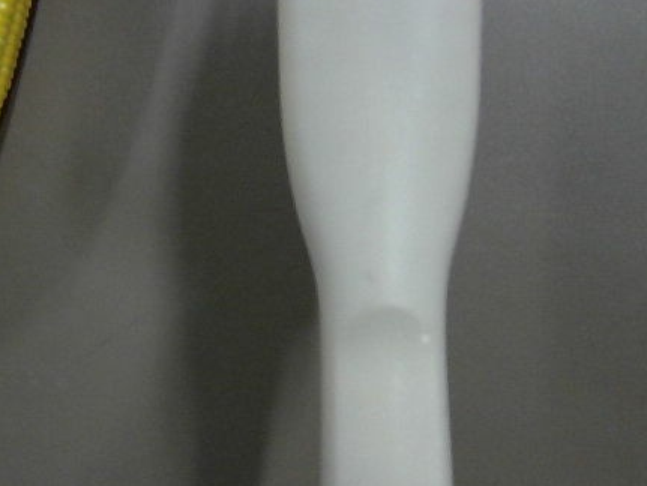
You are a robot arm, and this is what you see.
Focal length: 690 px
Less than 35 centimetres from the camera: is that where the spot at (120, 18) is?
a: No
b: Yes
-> b
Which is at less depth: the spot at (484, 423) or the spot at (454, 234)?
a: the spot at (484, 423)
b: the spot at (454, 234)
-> b
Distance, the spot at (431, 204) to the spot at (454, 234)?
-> 1 centimetre
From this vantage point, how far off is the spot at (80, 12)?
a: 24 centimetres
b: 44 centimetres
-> a
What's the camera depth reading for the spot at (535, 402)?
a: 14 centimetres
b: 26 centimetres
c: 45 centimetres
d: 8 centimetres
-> b
